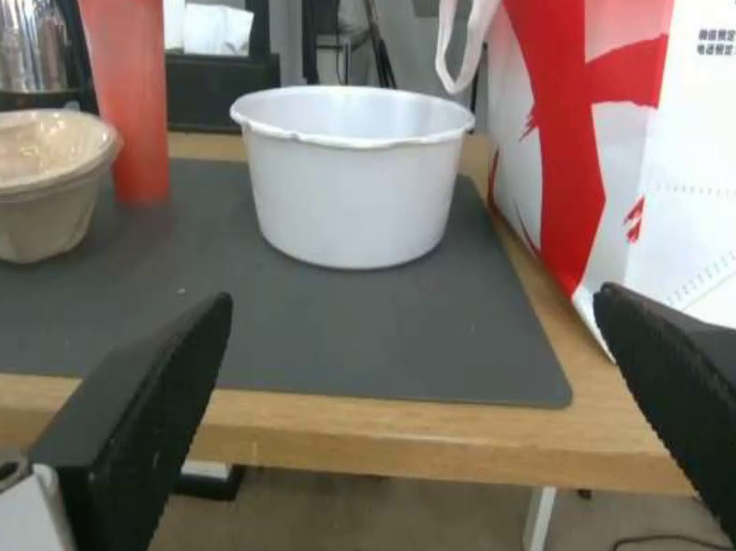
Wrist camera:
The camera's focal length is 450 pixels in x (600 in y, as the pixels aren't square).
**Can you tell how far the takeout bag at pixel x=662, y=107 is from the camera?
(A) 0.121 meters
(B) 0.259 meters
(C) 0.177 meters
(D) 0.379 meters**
B

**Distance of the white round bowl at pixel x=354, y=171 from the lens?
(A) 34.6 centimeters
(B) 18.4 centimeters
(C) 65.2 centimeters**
A

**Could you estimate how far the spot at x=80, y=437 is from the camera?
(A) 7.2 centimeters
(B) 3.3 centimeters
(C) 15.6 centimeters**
A

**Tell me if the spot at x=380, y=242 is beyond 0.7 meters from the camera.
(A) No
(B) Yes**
A

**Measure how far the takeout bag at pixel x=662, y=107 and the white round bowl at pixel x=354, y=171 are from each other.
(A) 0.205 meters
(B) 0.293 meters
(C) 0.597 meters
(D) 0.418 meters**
A

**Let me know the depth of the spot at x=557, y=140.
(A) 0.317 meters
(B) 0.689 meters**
A

